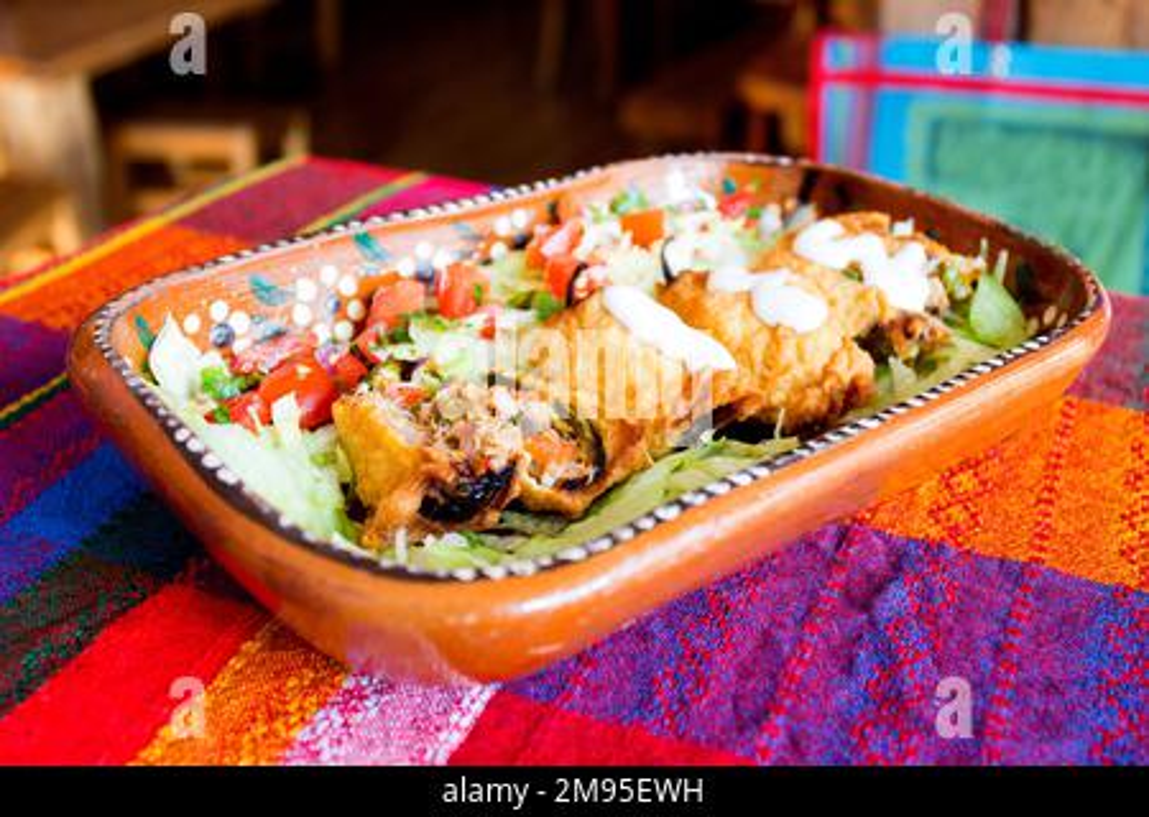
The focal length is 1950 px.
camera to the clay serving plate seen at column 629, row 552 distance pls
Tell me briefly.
Approximately 51.4cm.
